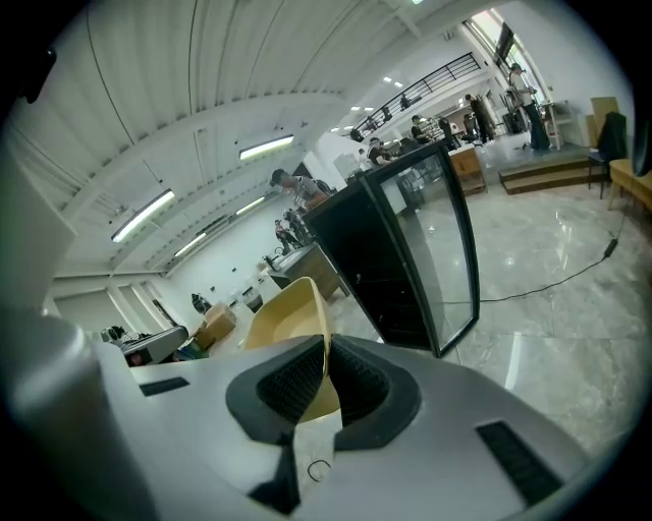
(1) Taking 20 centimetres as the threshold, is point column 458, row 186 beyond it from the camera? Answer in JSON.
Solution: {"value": true}
